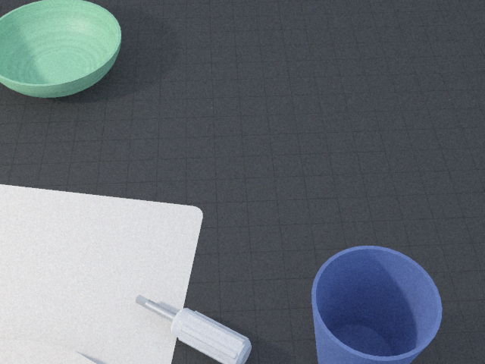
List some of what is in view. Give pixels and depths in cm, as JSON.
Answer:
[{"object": "bowl", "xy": [57, 47], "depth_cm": 77.4}, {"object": "cup", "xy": [373, 308], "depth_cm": 52.8}]

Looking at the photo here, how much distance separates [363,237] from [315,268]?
5.8 centimetres

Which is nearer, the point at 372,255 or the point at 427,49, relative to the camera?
the point at 372,255

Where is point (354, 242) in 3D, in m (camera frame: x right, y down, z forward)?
(0.104, 0.056, 0.606)

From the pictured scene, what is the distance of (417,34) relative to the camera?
802 mm

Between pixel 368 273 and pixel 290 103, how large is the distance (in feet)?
0.902

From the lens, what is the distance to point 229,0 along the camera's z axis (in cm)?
84.5

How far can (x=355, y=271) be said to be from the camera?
500mm

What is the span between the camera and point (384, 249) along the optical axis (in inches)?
19.03

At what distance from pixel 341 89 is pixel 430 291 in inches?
12.96

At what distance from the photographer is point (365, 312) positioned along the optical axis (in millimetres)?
534

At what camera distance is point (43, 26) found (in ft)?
2.536

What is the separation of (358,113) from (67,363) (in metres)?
0.398

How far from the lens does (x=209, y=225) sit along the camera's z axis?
61.7 cm

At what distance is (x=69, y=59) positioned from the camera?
2.500 ft

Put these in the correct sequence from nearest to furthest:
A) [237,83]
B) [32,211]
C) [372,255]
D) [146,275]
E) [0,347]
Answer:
[372,255]
[0,347]
[146,275]
[32,211]
[237,83]

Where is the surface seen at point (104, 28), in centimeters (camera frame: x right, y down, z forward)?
(-16.2, -18.0, 76.2)

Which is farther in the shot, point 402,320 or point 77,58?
point 77,58
